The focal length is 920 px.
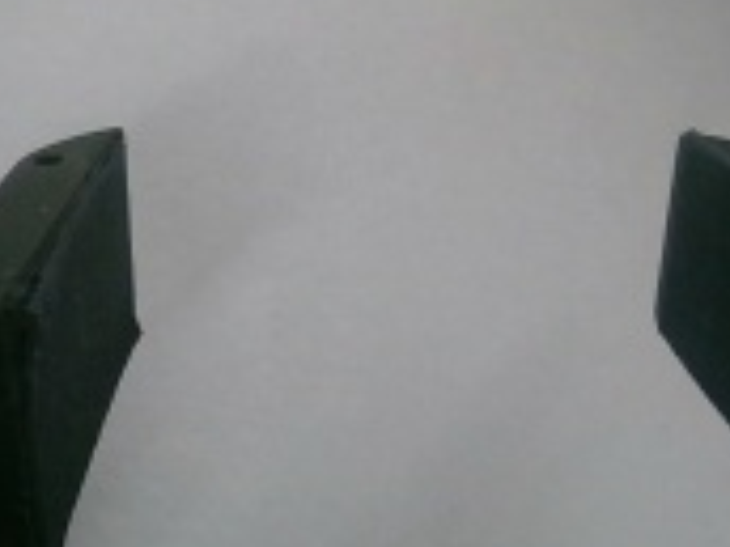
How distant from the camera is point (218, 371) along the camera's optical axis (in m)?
0.16

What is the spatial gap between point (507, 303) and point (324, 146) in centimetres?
4.9

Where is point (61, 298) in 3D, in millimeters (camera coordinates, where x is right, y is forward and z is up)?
(-26, 78, -2)

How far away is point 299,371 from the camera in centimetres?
16.3

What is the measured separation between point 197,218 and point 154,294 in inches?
0.66

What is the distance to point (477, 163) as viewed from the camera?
20.0 cm

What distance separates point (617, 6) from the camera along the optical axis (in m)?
0.24

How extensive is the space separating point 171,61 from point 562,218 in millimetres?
93

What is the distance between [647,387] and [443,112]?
0.07 metres

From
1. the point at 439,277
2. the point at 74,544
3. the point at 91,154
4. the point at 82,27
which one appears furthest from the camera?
the point at 439,277

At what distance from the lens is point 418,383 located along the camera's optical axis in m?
0.17

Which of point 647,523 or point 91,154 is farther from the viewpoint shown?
point 647,523

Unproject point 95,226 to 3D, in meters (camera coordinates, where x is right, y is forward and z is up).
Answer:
(-0.026, 0.088, 0.005)

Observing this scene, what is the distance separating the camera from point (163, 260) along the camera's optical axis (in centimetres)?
15.7

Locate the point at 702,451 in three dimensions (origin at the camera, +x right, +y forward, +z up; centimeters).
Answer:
(7.1, 20.5, -3.7)

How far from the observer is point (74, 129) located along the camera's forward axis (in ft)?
0.51

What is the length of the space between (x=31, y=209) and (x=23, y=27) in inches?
3.49

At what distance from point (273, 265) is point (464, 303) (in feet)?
0.14

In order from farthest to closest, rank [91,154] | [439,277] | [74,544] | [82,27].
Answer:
1. [439,277]
2. [82,27]
3. [74,544]
4. [91,154]

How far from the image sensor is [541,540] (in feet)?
0.58

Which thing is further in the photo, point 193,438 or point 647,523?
point 647,523

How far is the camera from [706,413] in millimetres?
210

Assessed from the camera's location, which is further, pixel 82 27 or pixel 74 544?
pixel 82 27
